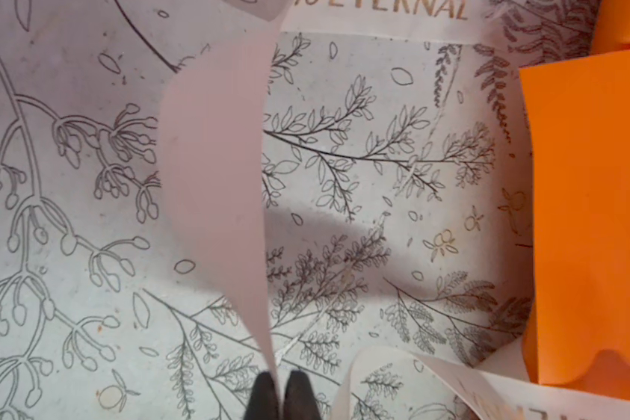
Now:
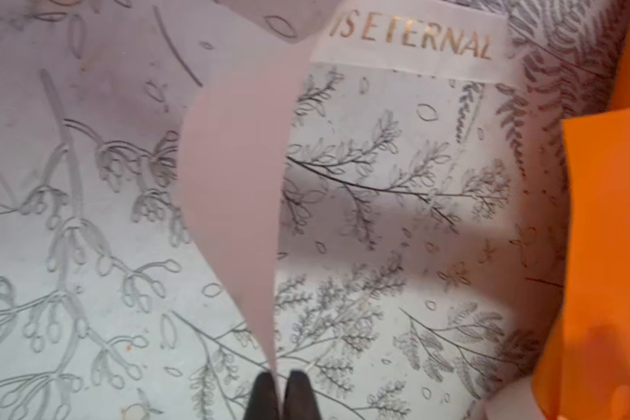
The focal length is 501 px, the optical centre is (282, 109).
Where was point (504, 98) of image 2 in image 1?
[482, 59]
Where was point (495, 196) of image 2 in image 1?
[479, 161]
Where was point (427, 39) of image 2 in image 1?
[399, 2]
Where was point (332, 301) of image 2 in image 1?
[313, 274]
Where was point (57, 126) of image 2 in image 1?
[8, 102]
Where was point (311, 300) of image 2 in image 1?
[290, 273]
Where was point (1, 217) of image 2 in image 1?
out of view
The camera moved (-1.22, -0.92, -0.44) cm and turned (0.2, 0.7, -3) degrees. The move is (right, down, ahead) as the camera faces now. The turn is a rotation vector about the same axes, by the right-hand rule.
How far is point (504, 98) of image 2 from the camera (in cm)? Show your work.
Match in image 1: (482, 59)
Lens distortion: small
Corrected for the turn = (482, 59) rotated by (-0.2, -0.7, 3) degrees = (477, 71)
Disparity in x = 477 − 504 = -27 px
Pixels from centre = 477 − 282 = 195 px
Depth = (focal length × move right − pixels from centre × move ahead) / disparity = (501 × (-1.22) − 195 × (-0.44)) / (-27) = (-611.22 − (-85.8)) / (-27) = -525.42 / (-27) = 19.5 cm
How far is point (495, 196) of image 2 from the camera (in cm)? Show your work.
Match in image 1: (479, 161)
Lens distortion: small
Corrected for the turn = (479, 161) rotated by (-0.2, -0.7, 3) degrees = (469, 173)
Disparity in x = 469 − 495 = -26 px
Pixels from centre = 469 − 282 = 187 px
Depth = (focal length × move right − pixels from centre × move ahead) / disparity = (501 × (-1.22) − 187 × (-0.44)) / (-26) = (-611.22 − (-82.28)) / (-26) = -528.94 / (-26) = 20.3 cm
